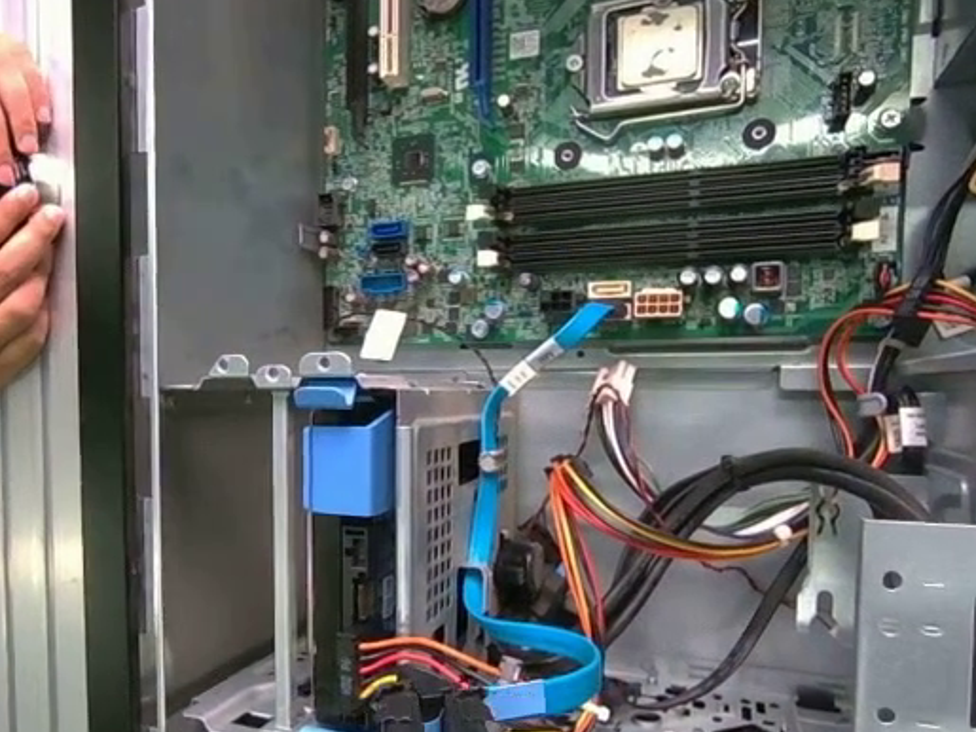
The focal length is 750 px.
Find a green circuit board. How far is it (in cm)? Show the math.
Pixel: (596, 101)
Opposite edges: (326, 157), (901, 157)
Apparent size = 901 − 326 = 575 px
True size ≈ 24.2 cm
Distance from the camera = focal length × true size / apparent size = 750 × 24.2 / 575 = 31.6 cm
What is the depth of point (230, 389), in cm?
25.6
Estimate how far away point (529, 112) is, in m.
0.33
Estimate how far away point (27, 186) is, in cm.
44.8
